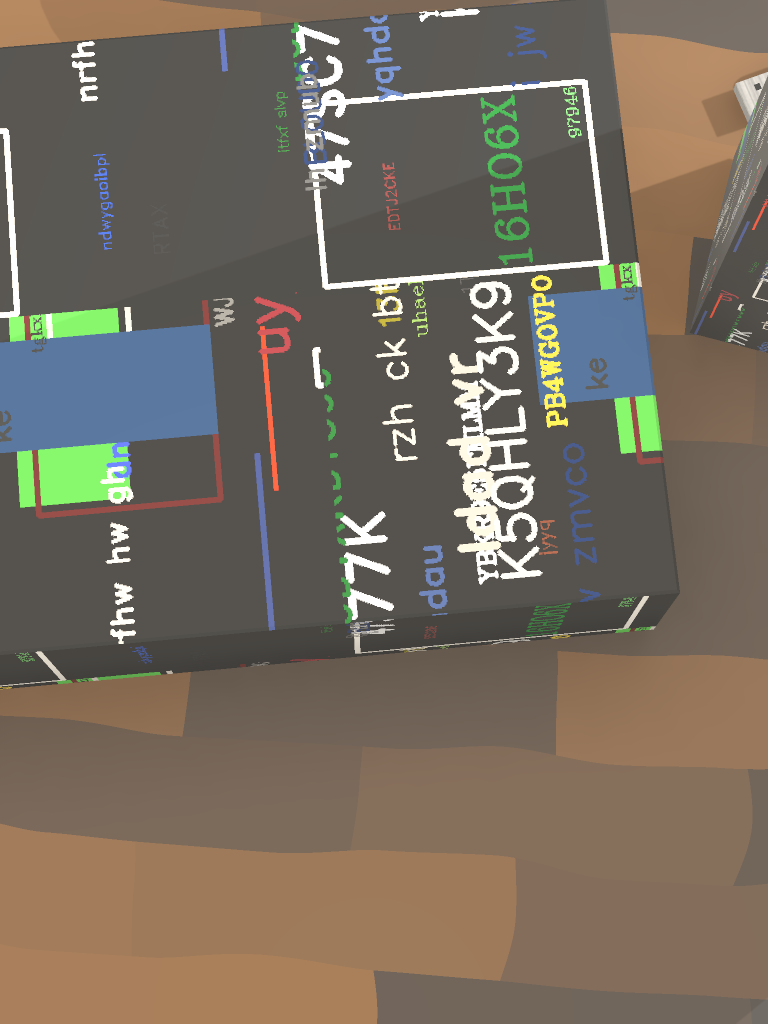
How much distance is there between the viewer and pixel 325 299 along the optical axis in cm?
58.7

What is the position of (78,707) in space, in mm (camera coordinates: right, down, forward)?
(-84, 54, 620)

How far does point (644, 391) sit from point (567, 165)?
0.212ft

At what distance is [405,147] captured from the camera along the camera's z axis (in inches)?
23.47

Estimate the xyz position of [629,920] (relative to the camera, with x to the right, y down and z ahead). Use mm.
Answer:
(66, 110, 608)

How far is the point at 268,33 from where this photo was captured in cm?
60.3

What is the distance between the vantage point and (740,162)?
0.618m

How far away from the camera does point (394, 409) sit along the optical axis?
0.580 metres

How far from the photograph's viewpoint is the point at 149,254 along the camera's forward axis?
0.589 metres

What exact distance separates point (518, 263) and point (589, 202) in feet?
0.083

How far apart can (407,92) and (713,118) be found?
0.108 meters

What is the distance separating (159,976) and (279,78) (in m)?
0.242

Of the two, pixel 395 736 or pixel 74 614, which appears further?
pixel 395 736

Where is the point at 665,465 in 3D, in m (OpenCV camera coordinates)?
(0.079, -0.013, 0.636)

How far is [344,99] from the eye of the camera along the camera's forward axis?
599mm

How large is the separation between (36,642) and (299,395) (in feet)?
0.302

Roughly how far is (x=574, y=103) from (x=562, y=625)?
0.456 feet

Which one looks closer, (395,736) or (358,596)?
(358,596)

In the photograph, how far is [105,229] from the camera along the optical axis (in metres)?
0.591

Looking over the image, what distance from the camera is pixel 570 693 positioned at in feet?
2.038
